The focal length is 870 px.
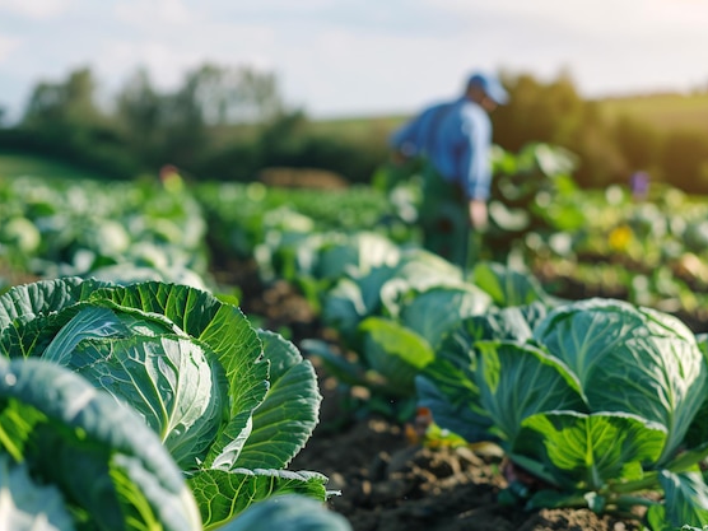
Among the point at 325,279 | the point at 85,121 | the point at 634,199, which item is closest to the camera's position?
the point at 325,279

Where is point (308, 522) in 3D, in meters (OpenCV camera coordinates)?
(-0.06, 0.34, 1.13)

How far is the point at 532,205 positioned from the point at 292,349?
8903 millimetres

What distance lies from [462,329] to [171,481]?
181 centimetres

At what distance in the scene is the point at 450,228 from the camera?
8908 millimetres

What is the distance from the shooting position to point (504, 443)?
2.83m

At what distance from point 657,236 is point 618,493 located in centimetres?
948

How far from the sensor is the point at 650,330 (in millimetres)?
2506

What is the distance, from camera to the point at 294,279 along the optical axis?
626 centimetres

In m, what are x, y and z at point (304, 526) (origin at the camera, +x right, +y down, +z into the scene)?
(-0.06, 0.34, 1.13)

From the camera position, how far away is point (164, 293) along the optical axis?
162 centimetres

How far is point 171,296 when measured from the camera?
5.34ft

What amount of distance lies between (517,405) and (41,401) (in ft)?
5.82

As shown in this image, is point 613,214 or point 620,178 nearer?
point 613,214

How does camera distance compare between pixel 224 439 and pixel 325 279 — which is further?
pixel 325 279

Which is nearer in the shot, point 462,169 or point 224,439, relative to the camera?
point 224,439

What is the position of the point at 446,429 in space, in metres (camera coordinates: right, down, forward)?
(0.30, 0.54, 2.86)

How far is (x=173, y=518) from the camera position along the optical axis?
1.11m

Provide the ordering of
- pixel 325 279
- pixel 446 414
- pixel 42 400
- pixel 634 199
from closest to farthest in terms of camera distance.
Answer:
1. pixel 42 400
2. pixel 446 414
3. pixel 325 279
4. pixel 634 199

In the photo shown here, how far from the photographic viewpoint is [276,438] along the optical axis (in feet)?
6.20

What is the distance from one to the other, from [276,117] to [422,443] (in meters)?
65.3

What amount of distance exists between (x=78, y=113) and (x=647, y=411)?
77729 millimetres

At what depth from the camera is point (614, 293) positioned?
874 cm
